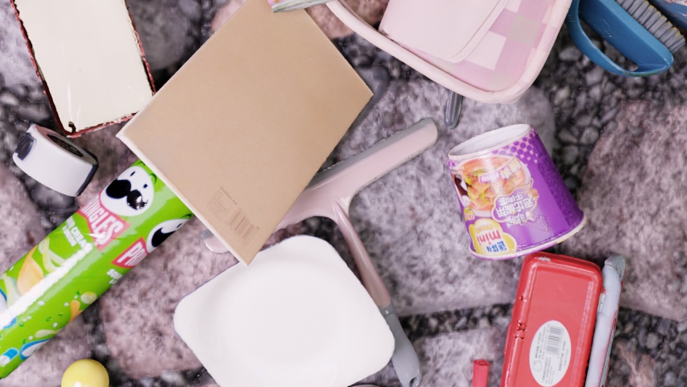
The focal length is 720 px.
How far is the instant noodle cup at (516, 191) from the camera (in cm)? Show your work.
Edge pixels: (493, 130), (534, 252)
Real span ≈ 12.0 cm
Apparent span = √((534 - 493)² + (252 - 130)²) = 129 px
Depth = focal length · real span / apparent span = 720 · 12.0 / 129 = 67.0 cm
